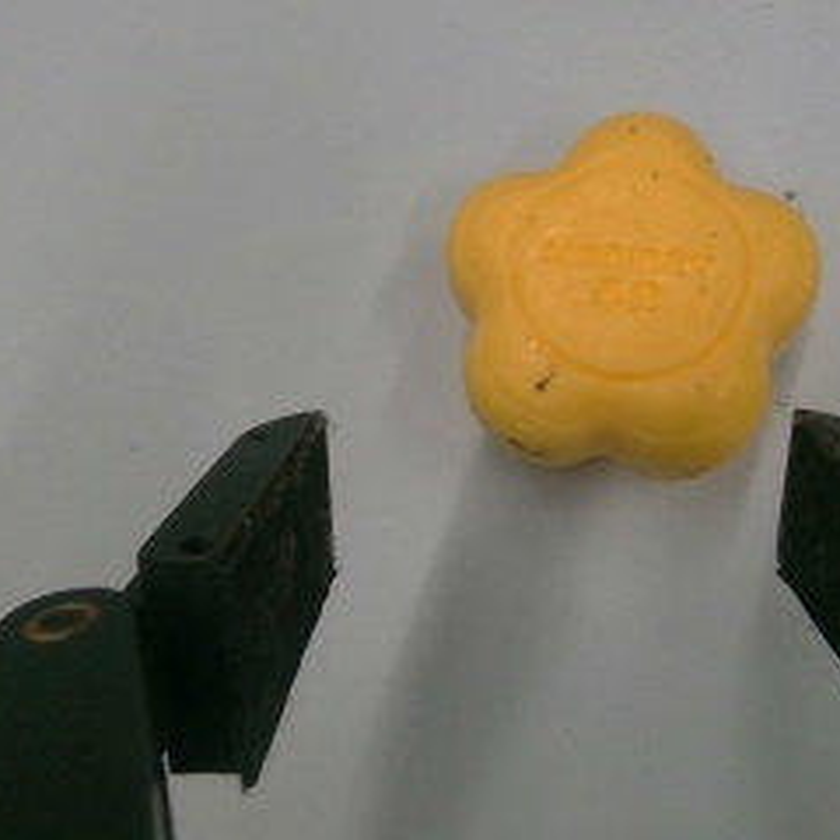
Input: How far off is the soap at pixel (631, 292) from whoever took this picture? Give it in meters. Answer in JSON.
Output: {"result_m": 0.122}
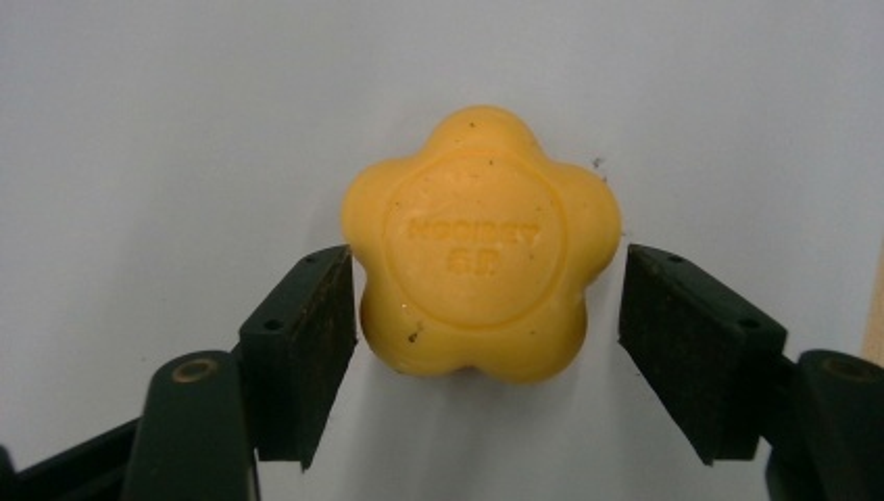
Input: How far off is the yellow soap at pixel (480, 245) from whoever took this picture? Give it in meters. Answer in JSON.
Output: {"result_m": 0.095}
